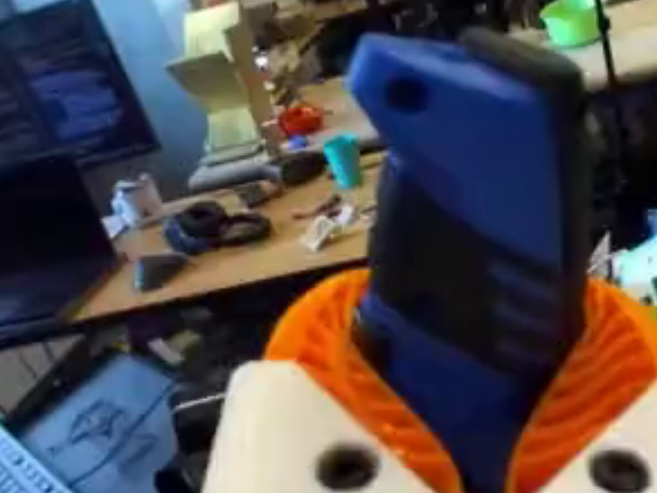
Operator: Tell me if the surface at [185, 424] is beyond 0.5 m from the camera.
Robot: No.
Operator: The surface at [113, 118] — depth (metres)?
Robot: From the lens, the surface at [113, 118] is about 1.929 m away.
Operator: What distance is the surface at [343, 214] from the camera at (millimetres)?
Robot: From the viewpoint of this photo, the surface at [343, 214] is 1657 mm away.
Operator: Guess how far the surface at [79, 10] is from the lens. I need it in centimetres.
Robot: Relative to the camera, the surface at [79, 10] sits at a depth of 184.9 cm.
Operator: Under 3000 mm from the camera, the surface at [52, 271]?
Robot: Yes.
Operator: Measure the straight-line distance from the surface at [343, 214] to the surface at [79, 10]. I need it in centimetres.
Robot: Measured point to point, the surface at [343, 214] and the surface at [79, 10] are 72.8 cm apart.
